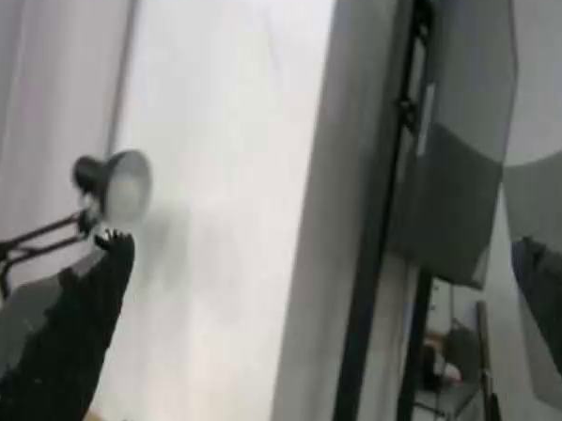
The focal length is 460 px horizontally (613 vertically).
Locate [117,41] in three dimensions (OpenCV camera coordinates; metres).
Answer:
(-0.383, -0.295, 1.097)

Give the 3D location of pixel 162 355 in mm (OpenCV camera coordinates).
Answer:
(-254, 233, 966)

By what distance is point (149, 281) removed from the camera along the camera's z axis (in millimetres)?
1005

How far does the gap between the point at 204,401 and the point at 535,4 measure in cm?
320.5

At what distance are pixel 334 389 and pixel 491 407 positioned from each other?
182.5 centimetres

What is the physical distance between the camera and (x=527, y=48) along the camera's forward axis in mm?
3116

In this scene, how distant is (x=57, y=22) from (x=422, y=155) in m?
0.971

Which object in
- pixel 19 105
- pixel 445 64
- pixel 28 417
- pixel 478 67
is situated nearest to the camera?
pixel 28 417

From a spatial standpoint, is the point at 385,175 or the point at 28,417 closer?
the point at 28,417

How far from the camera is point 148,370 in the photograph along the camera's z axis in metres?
0.982

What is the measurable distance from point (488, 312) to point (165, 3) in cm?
241.3

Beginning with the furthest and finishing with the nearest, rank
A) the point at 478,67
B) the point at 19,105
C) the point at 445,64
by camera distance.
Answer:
the point at 19,105 > the point at 478,67 > the point at 445,64

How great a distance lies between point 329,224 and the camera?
91.8 cm

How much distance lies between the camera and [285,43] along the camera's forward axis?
34.58 inches

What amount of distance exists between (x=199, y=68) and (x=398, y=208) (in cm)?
46.8

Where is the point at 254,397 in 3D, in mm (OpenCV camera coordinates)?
(-50, 262, 840)

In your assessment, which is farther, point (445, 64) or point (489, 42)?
point (489, 42)

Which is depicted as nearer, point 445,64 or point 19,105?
point 445,64

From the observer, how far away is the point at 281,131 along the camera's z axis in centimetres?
86.5

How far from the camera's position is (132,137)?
1.077 metres

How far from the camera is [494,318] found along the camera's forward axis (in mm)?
2722

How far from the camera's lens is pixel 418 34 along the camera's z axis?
34.34 inches

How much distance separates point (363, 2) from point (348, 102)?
152mm
